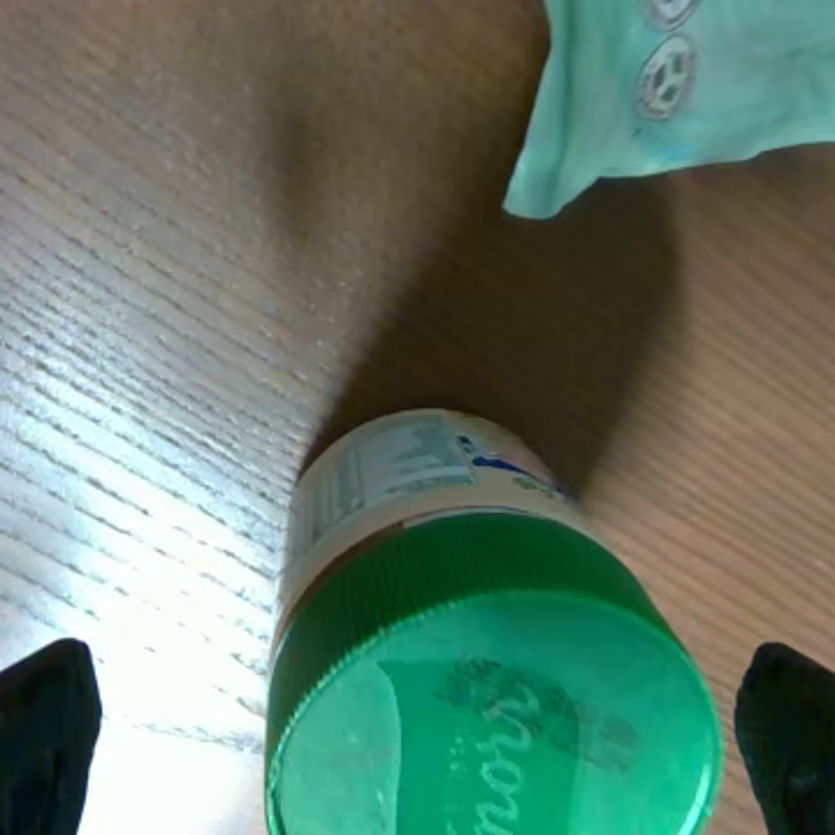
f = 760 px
Which of the teal packet at pixel column 690, row 82 and the green lid at pixel column 492, row 703 has the smaller distance to the fingertips?
Answer:
Should be the green lid.
